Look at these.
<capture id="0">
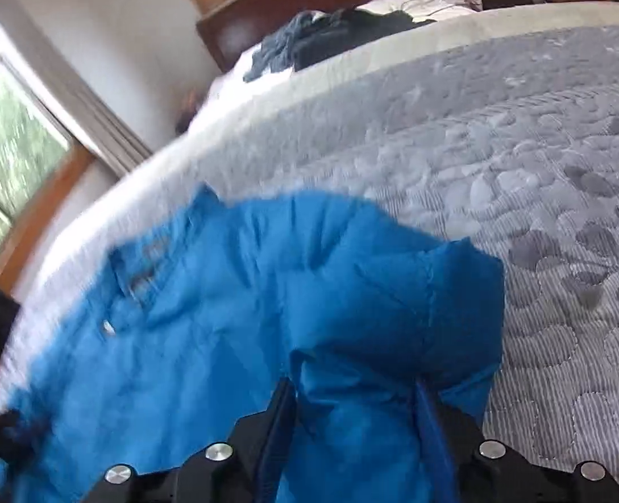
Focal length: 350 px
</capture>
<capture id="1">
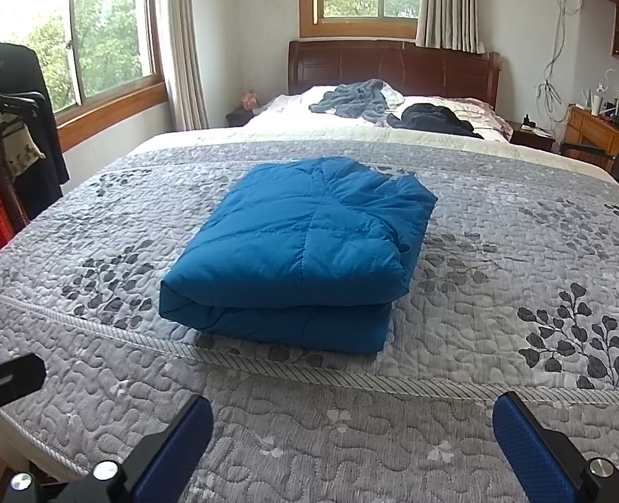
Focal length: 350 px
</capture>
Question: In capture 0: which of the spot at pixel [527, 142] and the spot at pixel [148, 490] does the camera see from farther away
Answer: The spot at pixel [527, 142]

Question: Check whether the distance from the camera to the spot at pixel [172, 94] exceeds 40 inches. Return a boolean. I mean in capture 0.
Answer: True

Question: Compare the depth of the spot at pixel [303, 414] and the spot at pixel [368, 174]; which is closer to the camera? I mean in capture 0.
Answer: The spot at pixel [303, 414]

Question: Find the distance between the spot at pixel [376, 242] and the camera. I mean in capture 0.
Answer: 5.9 inches

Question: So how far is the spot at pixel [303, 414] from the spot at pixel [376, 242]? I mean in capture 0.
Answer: 3.1 inches

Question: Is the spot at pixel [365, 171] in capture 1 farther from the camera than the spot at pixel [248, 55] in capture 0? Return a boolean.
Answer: False

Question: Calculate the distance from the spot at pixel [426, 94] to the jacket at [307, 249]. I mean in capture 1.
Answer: 114.8 inches

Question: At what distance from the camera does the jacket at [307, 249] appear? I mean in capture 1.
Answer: 11.5 inches

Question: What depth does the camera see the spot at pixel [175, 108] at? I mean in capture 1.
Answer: 85.6 inches

